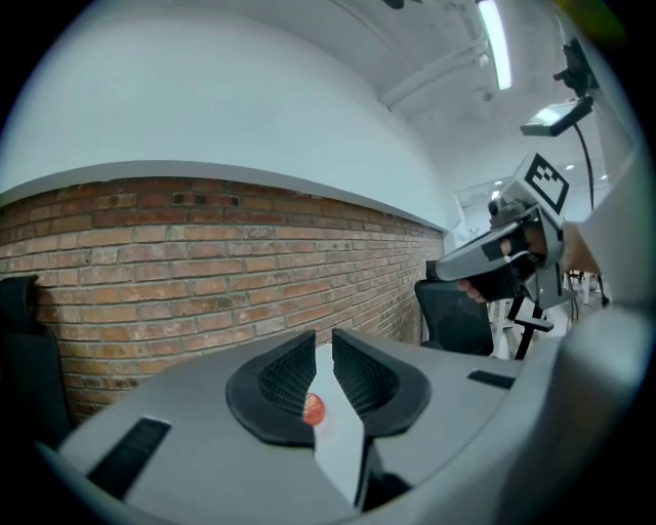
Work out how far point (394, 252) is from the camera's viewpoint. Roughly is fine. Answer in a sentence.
The depth of point (394, 252) is 1.10 m.
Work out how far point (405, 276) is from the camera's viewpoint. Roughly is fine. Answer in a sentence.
The depth of point (405, 276) is 1.20 m.
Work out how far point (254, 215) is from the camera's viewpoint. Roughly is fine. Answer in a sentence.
The depth of point (254, 215) is 0.52 m.
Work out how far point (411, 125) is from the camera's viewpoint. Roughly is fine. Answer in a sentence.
The depth of point (411, 125) is 1.79 m.
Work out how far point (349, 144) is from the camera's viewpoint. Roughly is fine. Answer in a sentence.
The depth of point (349, 144) is 0.69 m.
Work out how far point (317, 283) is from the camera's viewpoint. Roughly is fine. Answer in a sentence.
The depth of point (317, 283) is 0.66 m.
